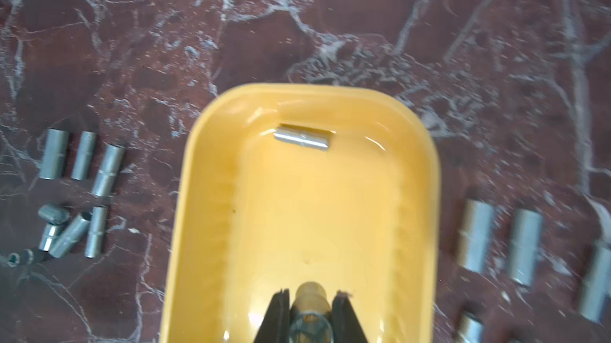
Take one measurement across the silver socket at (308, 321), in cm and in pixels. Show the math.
Physical span: about 1.2 cm
Edge pixels: (290, 321), (329, 321)
Span in pixels = 329 - 290 = 39 px
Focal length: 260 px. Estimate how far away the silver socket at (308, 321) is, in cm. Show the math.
Depth = focal length * physical span / span in pixels = 260 * 1.2 / 39 = 8.0 cm
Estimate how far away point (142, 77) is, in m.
0.274
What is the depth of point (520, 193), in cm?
20.4
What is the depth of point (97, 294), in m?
0.260
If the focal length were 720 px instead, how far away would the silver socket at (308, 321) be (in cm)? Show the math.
Depth = focal length * physical span / span in pixels = 720 * 1.2 / 39 = 22.2 cm
